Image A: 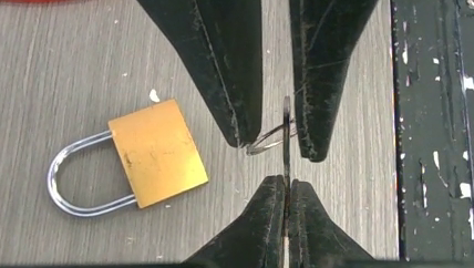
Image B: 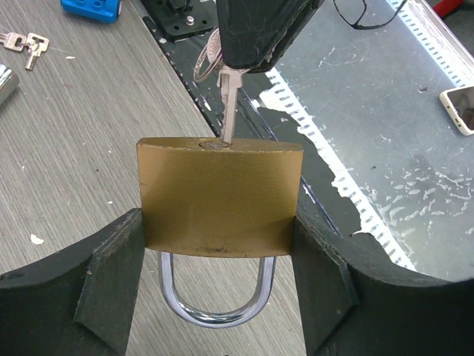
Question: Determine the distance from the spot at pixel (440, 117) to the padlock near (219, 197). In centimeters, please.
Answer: 51.1

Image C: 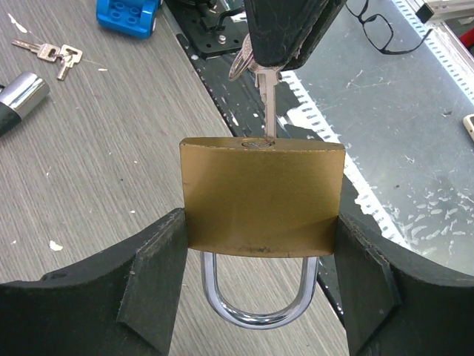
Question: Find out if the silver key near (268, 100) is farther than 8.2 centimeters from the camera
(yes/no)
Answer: yes

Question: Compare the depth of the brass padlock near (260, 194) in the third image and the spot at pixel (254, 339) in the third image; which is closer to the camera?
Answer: brass padlock near (260, 194) in the third image

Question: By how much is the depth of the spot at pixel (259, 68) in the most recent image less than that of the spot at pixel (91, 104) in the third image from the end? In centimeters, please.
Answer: 24.2

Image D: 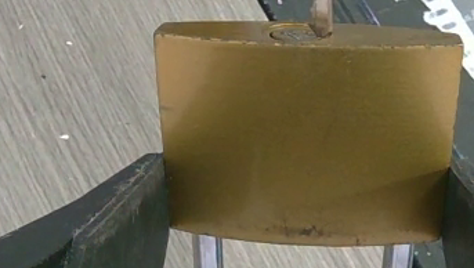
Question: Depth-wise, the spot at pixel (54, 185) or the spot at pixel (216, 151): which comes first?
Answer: spot at pixel (216, 151)

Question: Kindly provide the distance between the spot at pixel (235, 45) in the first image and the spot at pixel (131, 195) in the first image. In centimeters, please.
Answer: 25.9

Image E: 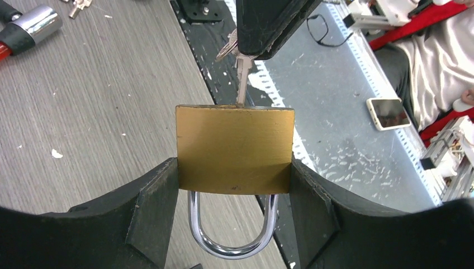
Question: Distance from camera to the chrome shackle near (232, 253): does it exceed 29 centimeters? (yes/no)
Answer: no

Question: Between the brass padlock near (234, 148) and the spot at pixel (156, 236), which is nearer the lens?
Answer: spot at pixel (156, 236)

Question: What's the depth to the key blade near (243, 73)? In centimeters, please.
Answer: 12.9

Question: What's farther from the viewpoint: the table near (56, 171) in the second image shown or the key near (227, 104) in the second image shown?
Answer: table

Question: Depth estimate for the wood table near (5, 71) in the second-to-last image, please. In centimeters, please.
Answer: 29.7

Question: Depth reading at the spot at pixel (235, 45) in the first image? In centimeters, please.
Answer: 9.7

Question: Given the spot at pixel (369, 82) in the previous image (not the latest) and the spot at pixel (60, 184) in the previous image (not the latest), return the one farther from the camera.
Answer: spot at pixel (60, 184) in the previous image (not the latest)

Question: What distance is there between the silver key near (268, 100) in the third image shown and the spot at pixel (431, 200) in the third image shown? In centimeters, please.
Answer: 37.7

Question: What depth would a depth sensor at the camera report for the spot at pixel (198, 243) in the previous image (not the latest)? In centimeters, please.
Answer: 15.3

